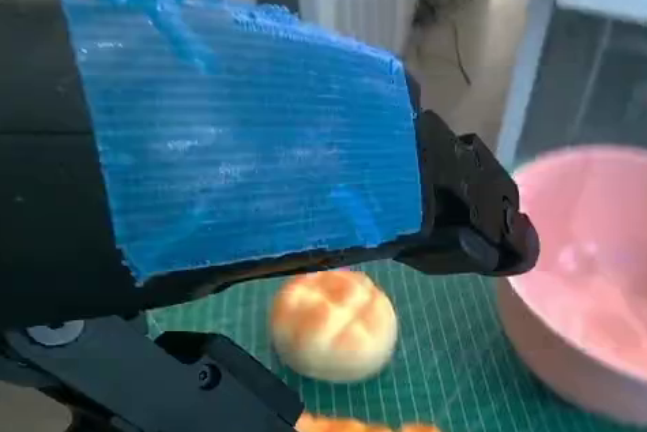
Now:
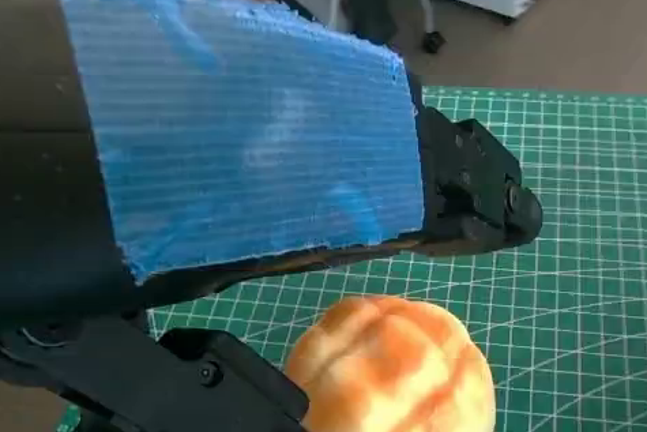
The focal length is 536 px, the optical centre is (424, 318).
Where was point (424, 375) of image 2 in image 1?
[357, 297]
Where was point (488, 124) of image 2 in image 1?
hidden
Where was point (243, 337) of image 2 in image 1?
[218, 323]
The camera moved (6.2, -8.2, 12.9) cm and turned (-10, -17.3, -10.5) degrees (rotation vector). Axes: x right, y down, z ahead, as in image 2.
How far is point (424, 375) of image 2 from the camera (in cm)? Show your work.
In image 1: (357, 297)
Lens distortion: small
With the camera's turn undone = (357, 297) rotated by (10, 17.3, 10.5) degrees = (534, 204)
Parallax in y = 204 − 375 = -171 px
Pixels from centre = 204 − 318 = -114 px
Depth = (focal length × move down − pixels from centre × move ahead) / parallax = (536 × (-8.2) − (-114) × 12.9) / (-171) = (-4395.2 − (-1470.6)) / (-171) = -2924.6 / (-171) = 17.1 cm
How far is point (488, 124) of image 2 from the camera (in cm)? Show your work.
In image 1: hidden, so can't triangulate
Estimated depth ≈ 29.2 cm
